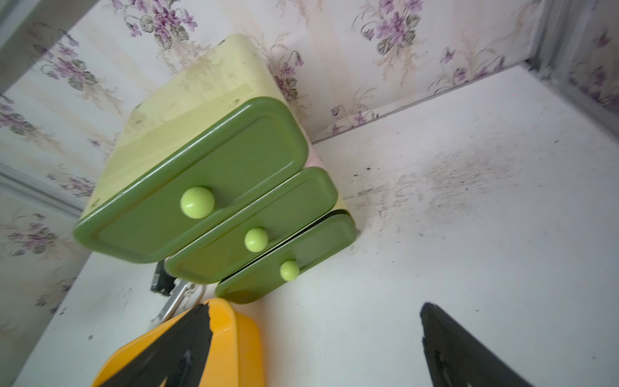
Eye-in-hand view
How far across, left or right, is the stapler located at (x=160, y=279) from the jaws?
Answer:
276 mm to the left or so.
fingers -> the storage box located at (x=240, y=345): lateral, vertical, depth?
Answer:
To get to the storage box located at (x=240, y=345): 77 mm to the left, 156 mm down and 77 mm forward.
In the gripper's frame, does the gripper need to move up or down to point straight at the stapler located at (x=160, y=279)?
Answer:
In the tool frame, pointing straight at the stapler located at (x=160, y=279) requires the gripper to move down.
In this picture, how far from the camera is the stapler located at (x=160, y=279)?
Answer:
The depth is 393 mm.
